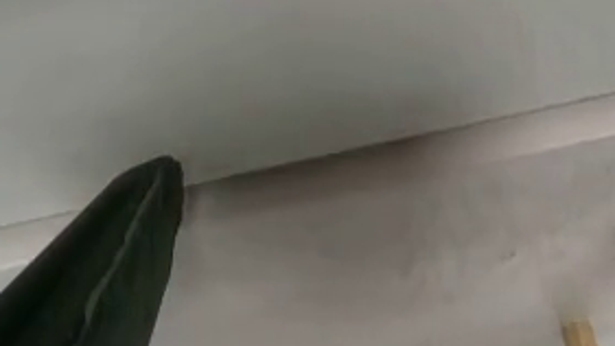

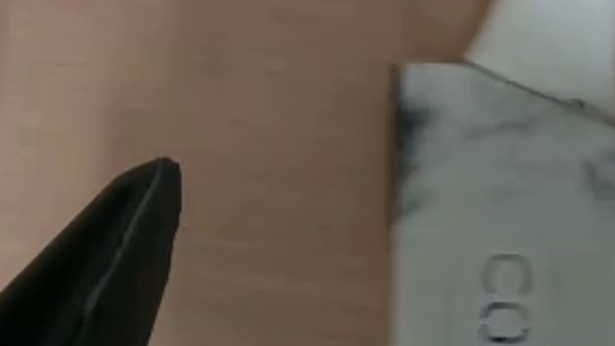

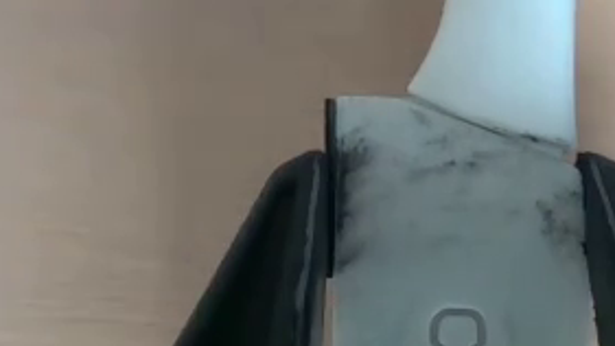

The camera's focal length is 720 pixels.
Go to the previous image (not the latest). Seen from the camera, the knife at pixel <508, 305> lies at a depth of 12.8 centimeters.
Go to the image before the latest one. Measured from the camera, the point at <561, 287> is 12.8 centimeters away.
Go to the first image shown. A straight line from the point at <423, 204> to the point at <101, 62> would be 6.8 centimeters long.
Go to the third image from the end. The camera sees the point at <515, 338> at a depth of 18.9 centimeters.
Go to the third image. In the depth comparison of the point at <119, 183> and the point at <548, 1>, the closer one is the point at <548, 1>.
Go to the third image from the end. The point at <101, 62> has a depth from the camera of 12.5 centimeters.
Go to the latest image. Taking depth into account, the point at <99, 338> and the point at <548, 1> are 12.4 centimeters apart.
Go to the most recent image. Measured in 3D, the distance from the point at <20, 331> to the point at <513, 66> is 12.8 centimeters.
